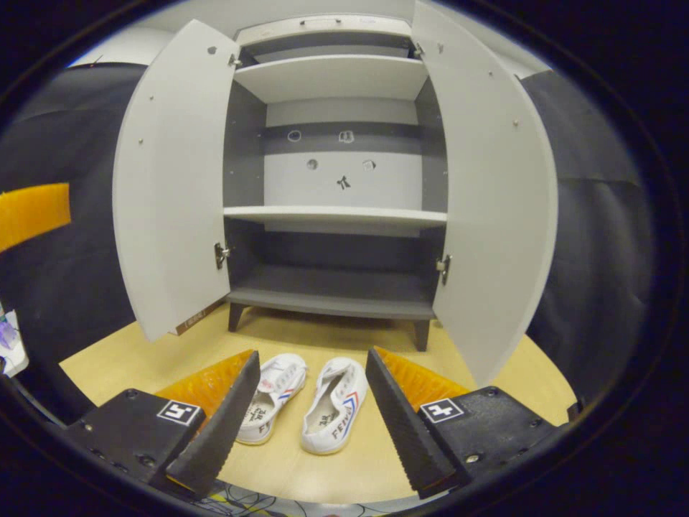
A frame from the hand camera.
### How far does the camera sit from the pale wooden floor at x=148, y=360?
approx. 31.5 cm

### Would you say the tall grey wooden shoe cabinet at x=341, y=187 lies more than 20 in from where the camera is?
yes

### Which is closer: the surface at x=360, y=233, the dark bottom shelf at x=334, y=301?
the dark bottom shelf at x=334, y=301

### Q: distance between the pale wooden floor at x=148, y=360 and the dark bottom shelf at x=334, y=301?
approx. 45.1 cm

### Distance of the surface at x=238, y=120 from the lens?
approx. 44.7 cm

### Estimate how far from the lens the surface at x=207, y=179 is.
approx. 36.6 cm

